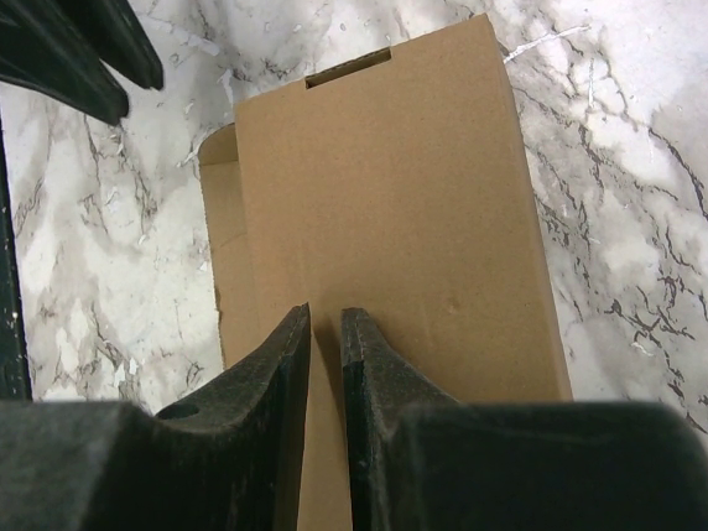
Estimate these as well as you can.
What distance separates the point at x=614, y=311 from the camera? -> 0.169 m
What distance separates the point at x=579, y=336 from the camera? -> 0.173 m
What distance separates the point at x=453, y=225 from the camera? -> 0.141 m
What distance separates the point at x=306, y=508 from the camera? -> 0.153 m
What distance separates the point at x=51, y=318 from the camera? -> 0.283 m
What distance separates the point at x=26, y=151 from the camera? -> 0.300 m
